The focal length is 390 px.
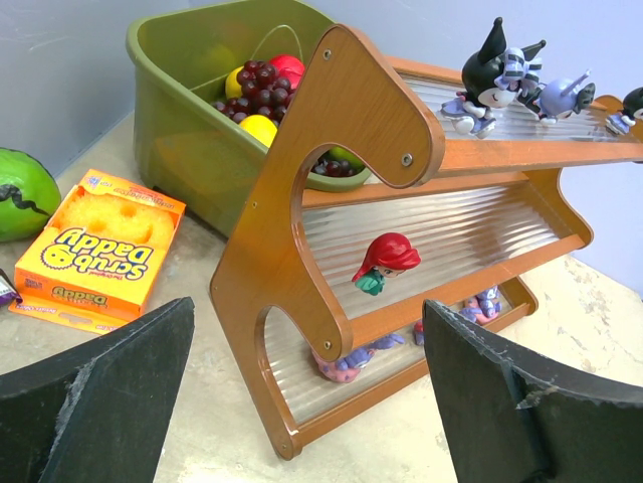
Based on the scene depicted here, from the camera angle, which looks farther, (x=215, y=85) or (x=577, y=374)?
(x=215, y=85)

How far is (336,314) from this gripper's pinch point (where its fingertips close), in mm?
116

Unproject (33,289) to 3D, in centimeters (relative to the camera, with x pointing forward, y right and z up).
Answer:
(33.3, -25.3, -3.8)

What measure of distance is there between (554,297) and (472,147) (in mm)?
642

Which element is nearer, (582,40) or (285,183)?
(285,183)

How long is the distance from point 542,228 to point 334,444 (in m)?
0.432

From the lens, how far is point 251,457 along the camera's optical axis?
0.348 meters

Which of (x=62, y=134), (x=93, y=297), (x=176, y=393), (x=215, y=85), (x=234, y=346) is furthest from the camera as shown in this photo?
(x=215, y=85)

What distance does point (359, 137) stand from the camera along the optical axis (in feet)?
0.705

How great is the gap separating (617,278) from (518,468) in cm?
104.7

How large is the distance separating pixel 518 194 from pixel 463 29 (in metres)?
0.275

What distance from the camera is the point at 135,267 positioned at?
14.19 inches

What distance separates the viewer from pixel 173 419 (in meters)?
0.338

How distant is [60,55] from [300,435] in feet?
1.447

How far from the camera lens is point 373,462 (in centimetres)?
39.4

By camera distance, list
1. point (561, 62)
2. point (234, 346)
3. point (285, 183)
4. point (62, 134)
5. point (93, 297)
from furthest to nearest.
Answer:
point (561, 62) > point (62, 134) > point (234, 346) > point (93, 297) > point (285, 183)

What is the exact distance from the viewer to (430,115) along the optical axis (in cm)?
18.5

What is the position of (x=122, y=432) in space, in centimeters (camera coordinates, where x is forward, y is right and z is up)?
(9.5, -5.0, -4.6)

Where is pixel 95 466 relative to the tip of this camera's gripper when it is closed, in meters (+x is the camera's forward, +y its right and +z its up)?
(-0.064, -0.042, -0.023)

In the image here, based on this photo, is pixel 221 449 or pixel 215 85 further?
pixel 215 85

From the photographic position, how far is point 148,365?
10.8 cm

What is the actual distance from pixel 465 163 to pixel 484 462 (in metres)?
0.159

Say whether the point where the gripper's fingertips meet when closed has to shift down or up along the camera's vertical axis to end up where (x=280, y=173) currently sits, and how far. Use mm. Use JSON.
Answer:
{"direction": "up", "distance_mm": 75}

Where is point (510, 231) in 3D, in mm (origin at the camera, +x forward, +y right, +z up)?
(533, 250, 17)

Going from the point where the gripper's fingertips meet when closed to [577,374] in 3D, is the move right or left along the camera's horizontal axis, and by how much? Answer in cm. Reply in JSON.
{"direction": "right", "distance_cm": 6.0}

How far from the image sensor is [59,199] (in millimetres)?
362

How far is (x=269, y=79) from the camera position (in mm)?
505
